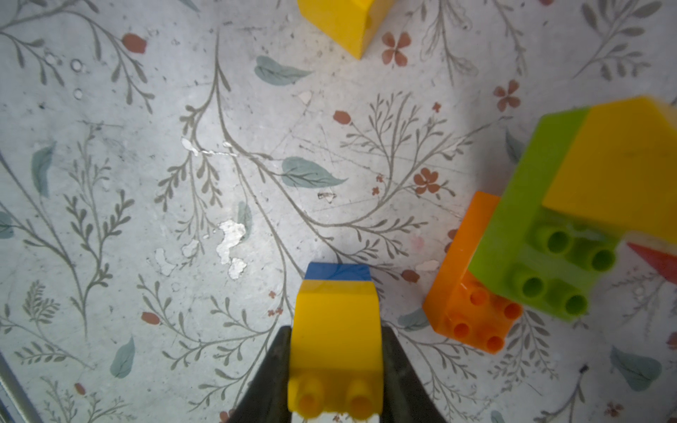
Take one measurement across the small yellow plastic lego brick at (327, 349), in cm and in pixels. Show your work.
Real size ≈ 3.2 cm
Opposite edges: (290, 349), (382, 350)
Size in pixels = √((382 - 290)² + (350 - 349)²) = 92 px
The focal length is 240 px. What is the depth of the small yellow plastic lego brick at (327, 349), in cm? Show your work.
Distance from the camera = focal length × real size / size in pixels = 240 × 3.2 / 92 = 8.3 cm
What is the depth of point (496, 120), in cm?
11.0
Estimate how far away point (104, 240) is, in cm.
12.7
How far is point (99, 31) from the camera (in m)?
0.108
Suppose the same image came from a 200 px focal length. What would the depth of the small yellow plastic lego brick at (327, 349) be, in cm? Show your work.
Distance from the camera = focal length × real size / size in pixels = 200 × 3.2 / 92 = 7.0 cm
